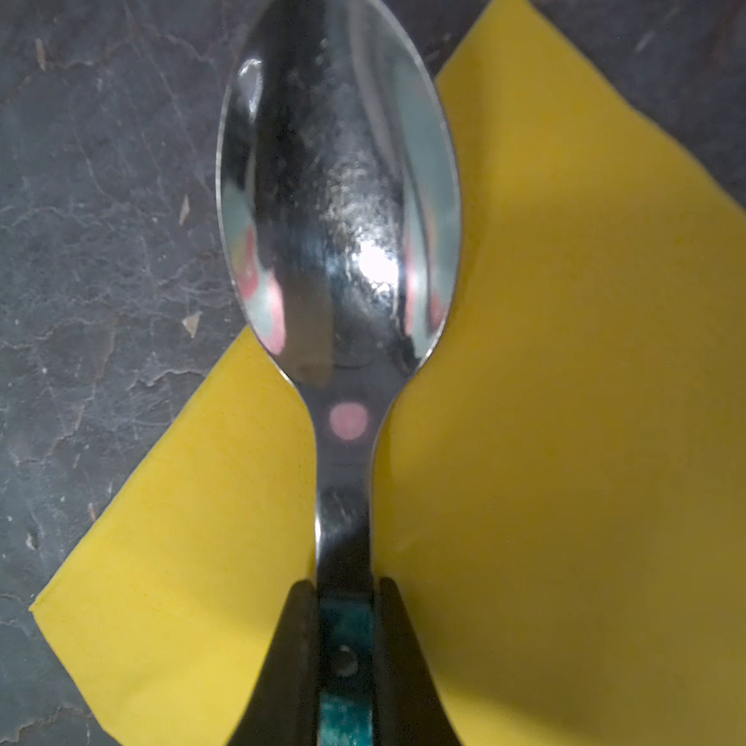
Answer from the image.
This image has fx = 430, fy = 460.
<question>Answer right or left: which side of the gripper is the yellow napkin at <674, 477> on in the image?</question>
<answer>Right.</answer>
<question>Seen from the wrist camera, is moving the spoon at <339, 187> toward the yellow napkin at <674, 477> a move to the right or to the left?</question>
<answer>Right.</answer>
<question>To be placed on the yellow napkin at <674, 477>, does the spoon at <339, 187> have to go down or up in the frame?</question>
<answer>Down.</answer>
